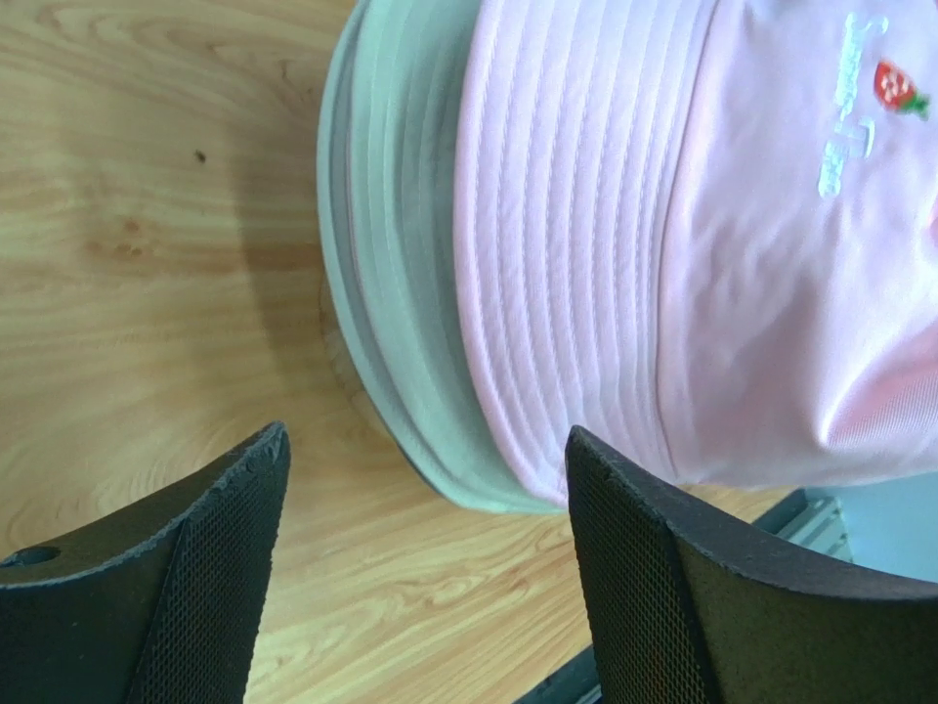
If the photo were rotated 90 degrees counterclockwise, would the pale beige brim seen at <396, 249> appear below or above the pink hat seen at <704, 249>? below
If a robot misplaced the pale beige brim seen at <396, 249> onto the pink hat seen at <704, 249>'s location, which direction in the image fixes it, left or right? left
